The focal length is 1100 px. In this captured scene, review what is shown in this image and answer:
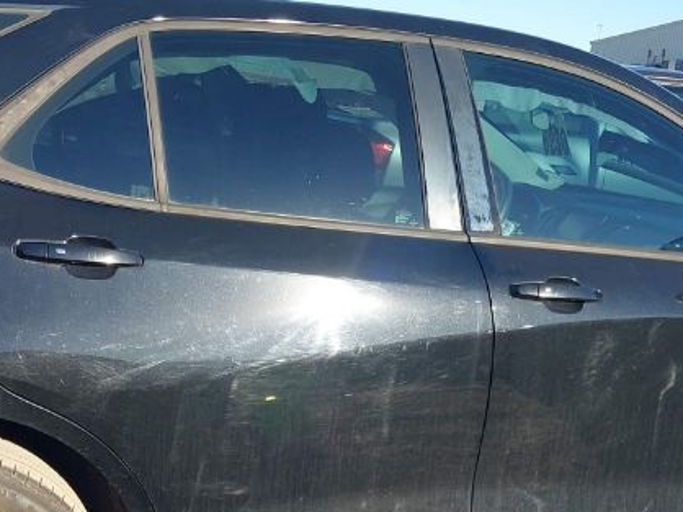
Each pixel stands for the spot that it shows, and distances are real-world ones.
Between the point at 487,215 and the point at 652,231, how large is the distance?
59 centimetres

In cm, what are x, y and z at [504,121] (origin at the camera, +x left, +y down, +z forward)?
(-47, -39, 327)

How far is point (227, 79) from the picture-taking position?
292cm

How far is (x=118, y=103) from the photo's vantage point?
9.09 ft

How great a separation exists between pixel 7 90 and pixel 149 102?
1.16 ft

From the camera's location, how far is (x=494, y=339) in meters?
2.88

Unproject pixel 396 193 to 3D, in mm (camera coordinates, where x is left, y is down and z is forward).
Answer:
(-145, -164, 2966)

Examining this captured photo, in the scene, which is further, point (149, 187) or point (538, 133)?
point (538, 133)

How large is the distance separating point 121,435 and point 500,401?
1.00 metres

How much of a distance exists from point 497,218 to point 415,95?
1.32ft

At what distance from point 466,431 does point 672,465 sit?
680mm

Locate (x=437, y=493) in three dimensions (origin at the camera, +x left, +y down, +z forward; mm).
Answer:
(-253, 628, 2895)

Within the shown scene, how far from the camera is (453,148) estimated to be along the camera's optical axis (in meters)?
3.03

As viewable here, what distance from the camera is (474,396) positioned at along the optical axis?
2871 mm

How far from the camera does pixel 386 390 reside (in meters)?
2.78

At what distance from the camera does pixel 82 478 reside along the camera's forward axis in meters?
2.77

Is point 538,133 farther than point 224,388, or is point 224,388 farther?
point 538,133

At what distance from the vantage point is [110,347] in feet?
8.36

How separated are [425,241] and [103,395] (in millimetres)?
934

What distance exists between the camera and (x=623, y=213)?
134 inches
